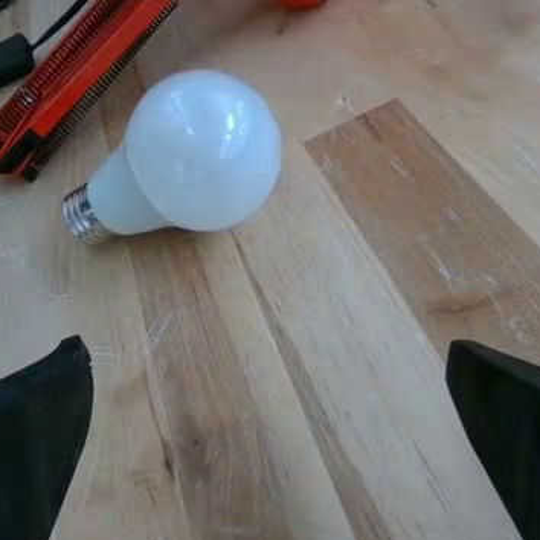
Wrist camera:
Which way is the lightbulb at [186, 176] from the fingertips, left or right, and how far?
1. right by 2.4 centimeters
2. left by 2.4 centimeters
2
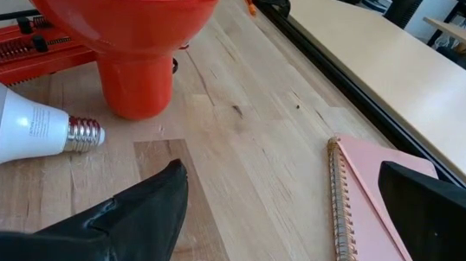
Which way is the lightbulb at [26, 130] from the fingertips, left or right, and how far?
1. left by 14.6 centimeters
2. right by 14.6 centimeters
1
